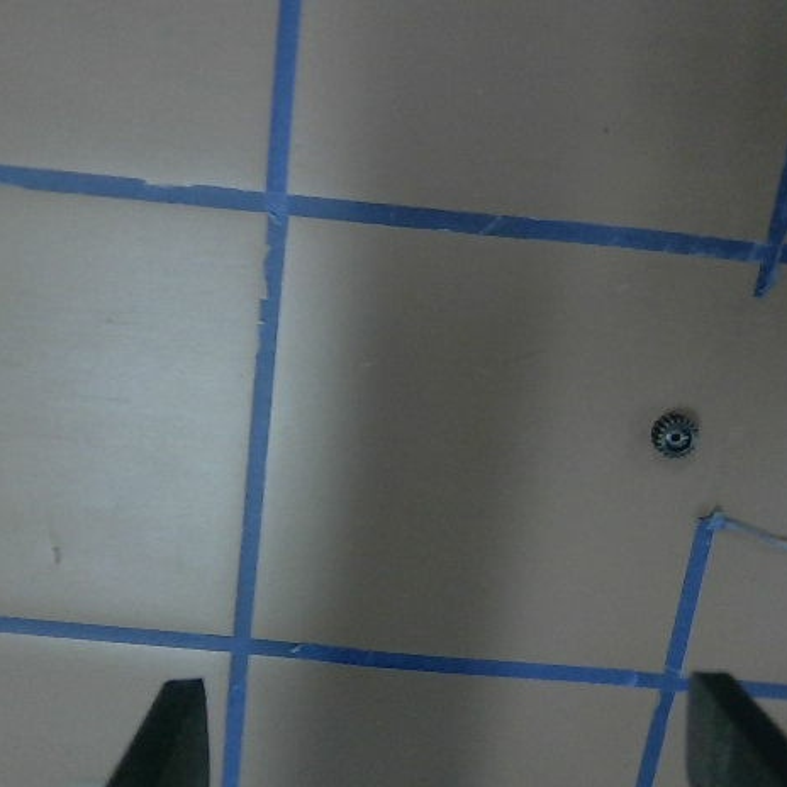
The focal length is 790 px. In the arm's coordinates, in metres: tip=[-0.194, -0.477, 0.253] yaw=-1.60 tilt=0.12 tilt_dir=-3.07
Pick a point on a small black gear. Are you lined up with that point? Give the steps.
Small black gear: pixel (675, 431)
Going straight down, the gripper lands at: (401, 410)
Gap right in the image ~ 0.138 m
Gap up in the image ~ -0.013 m
Image right, in the arm's axes = (cos(yaw), sin(yaw)) = (cos(-1.60), sin(-1.60)) = (-0.029, -1.000)
Image up, in the arm's axes = (-sin(yaw), cos(yaw)) = (1.000, -0.029)
Move = gap right * image right + gap up * image up = 0.138 * (-0.029, -1.000) + (-0.013) * (1.000, -0.029) = (-0.017, -0.138) m
New position = tip + move = (-0.194, -0.477) + (-0.017, -0.138) = (-0.211, -0.615) m
Length of the move = sqrt((-0.017)**2 + (-0.138)**2) = 0.139 m
Lined up (within 0.02 m)? 0.139 >= 0.02, so no
